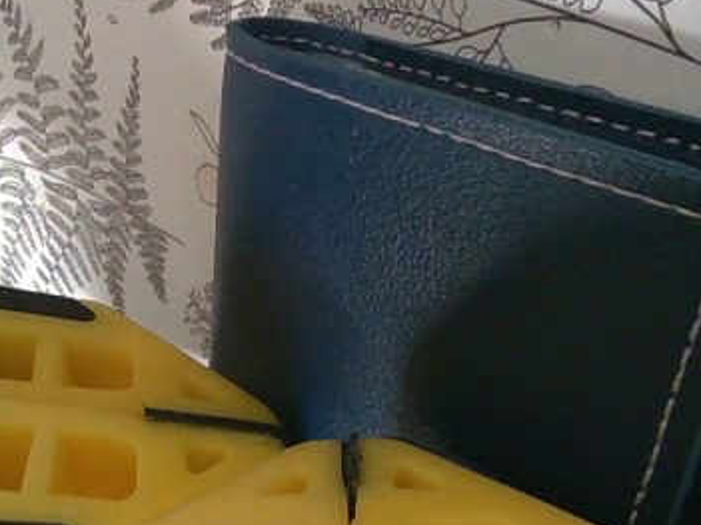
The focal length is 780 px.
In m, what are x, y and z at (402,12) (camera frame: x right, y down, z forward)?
(0.007, -0.034, 0.103)

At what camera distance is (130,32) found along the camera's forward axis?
5.76 inches

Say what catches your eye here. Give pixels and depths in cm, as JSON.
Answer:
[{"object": "card holder", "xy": [494, 266], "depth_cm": 8.4}]

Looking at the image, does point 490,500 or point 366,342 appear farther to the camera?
point 366,342

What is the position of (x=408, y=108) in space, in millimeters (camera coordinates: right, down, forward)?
(6, -17, 86)

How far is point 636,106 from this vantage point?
0.08m

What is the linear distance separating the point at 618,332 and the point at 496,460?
23 mm

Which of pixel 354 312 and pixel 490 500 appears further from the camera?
pixel 354 312

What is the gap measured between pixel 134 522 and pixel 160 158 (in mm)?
77

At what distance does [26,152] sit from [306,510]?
144 millimetres

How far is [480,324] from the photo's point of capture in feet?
0.28

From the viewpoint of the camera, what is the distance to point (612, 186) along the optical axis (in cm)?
7.4

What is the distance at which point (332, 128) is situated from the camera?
93 millimetres

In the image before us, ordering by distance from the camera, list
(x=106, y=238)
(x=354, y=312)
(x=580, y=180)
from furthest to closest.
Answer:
(x=106, y=238)
(x=354, y=312)
(x=580, y=180)

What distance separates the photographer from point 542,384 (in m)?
0.08

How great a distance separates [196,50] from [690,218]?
0.09 meters

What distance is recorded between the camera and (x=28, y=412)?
0.333 feet

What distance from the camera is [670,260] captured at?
7.3cm
